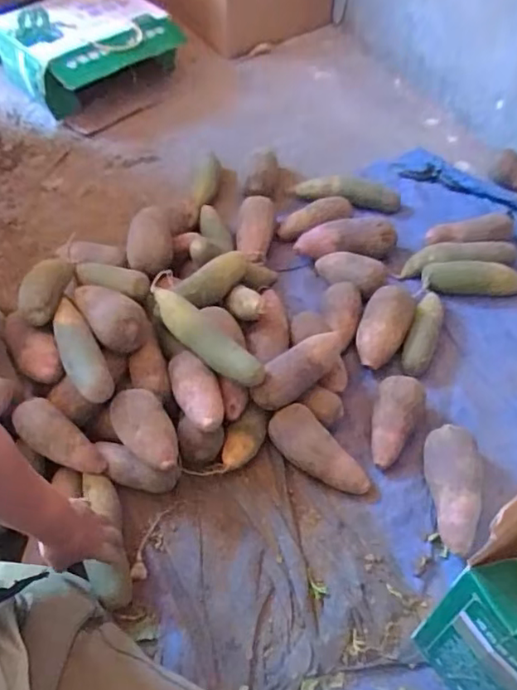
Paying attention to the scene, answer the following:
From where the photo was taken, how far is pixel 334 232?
108.7 centimetres

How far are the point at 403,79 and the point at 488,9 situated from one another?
0.278 metres

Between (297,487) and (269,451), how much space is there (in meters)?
0.069

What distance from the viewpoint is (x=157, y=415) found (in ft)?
2.458

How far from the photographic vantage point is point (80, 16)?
1.294m

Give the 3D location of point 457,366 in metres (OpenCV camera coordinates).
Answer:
(0.326, 0.048, 0.954)

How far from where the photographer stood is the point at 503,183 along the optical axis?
4.060ft

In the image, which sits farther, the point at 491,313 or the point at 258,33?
the point at 258,33

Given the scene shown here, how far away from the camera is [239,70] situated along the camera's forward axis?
1502 mm

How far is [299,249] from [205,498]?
0.517 metres

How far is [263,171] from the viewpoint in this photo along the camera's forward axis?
3.880 feet

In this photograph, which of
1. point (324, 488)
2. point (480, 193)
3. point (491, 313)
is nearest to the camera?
point (324, 488)

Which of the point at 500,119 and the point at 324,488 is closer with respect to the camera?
the point at 324,488

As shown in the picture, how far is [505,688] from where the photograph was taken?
1.726 ft

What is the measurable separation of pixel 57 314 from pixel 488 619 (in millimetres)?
673

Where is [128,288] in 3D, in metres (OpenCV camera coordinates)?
(-0.201, -0.075, 0.872)

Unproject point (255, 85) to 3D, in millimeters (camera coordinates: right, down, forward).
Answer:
(-14, -615, 1522)

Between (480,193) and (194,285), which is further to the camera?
(480,193)

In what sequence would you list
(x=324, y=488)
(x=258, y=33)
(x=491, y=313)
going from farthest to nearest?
(x=258, y=33), (x=491, y=313), (x=324, y=488)

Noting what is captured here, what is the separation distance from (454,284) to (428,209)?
11.34 inches

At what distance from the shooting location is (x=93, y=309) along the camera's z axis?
2.655 feet

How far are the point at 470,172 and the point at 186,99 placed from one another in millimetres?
644

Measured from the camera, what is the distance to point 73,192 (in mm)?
1191
